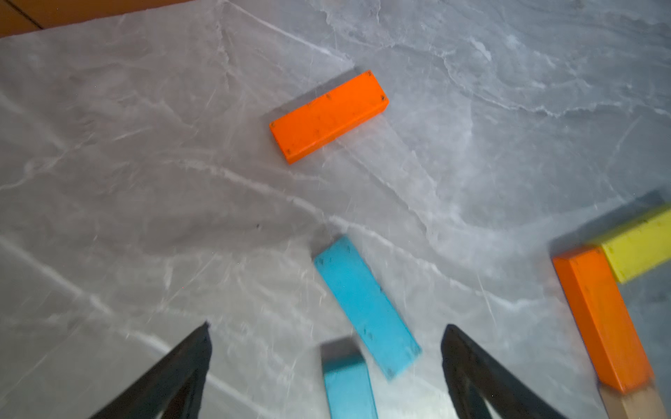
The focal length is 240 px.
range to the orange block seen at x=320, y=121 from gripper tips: 13.4 cm
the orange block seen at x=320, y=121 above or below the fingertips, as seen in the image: above
